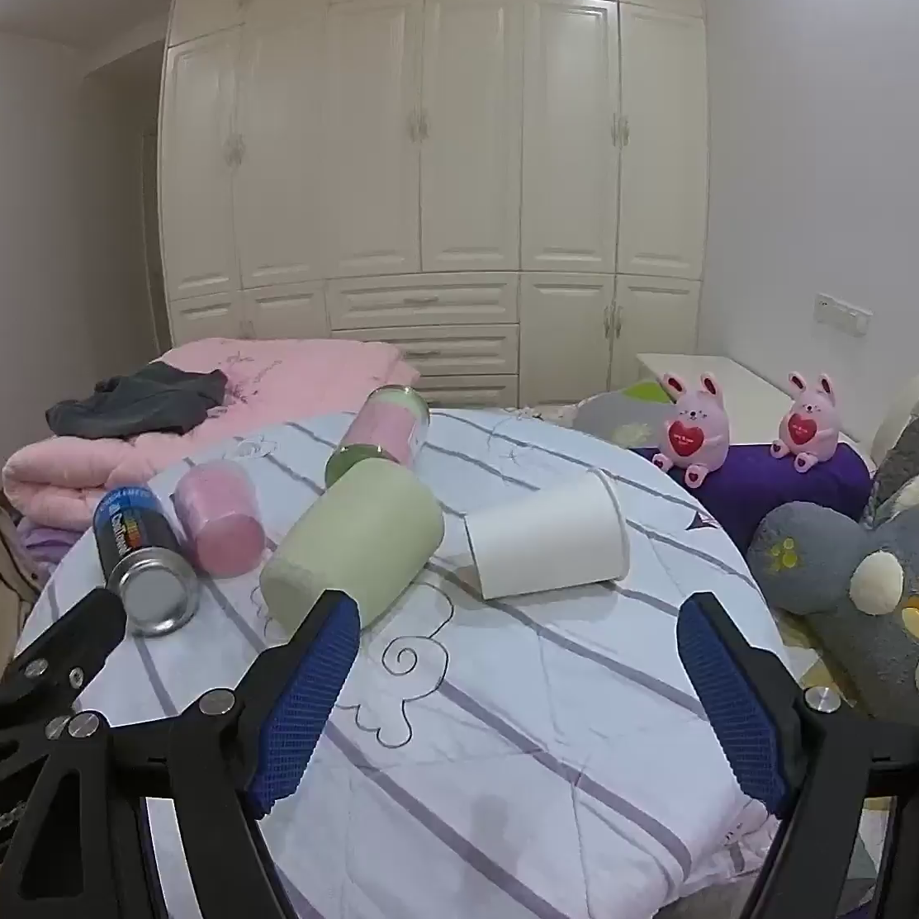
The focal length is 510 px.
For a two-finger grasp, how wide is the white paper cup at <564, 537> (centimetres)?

around 6 cm

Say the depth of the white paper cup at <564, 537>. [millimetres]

around 285 mm

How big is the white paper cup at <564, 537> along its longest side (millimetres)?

around 86 mm

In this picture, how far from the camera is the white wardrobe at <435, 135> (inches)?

around 65 in

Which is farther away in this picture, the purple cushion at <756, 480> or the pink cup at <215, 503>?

the purple cushion

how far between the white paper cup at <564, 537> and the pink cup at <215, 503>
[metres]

around 0.23 m

